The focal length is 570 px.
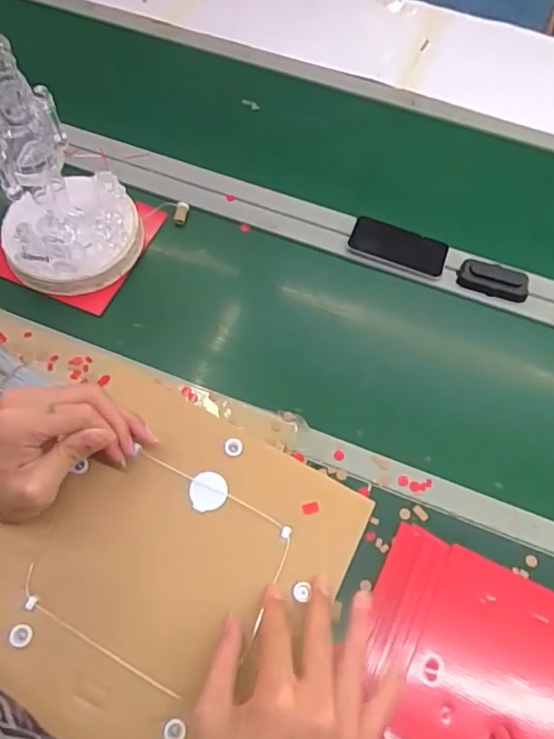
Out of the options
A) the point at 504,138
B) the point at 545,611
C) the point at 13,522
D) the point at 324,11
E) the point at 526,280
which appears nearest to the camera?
the point at 13,522

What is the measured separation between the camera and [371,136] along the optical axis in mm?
1075

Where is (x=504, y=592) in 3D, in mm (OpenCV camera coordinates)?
(263, 257, 670)

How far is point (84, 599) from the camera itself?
14.71 inches

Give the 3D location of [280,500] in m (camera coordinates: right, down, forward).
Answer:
(0.002, 0.093, 0.412)

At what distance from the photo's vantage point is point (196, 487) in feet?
1.336

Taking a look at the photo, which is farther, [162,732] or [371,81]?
[371,81]

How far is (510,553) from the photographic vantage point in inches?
28.69

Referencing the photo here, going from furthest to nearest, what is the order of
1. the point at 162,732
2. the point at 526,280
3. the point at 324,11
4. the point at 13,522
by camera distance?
the point at 324,11 → the point at 526,280 → the point at 13,522 → the point at 162,732

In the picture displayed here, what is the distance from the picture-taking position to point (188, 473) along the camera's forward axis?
411 millimetres

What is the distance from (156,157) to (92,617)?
0.840m

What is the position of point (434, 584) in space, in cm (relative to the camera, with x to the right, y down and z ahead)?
(18.6, 25.5, 68.6)

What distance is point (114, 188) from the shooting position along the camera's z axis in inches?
33.50

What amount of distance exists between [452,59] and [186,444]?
41.45 inches

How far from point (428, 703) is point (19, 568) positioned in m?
0.480

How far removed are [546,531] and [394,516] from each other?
0.196 metres

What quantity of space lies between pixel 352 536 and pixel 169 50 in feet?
3.723

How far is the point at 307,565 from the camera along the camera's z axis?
15.60 inches

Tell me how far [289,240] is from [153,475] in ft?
2.012

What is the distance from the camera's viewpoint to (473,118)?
108.4 cm

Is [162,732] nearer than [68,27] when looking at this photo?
Yes

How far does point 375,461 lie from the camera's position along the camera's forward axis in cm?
77.4

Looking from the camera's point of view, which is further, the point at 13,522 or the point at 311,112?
the point at 311,112
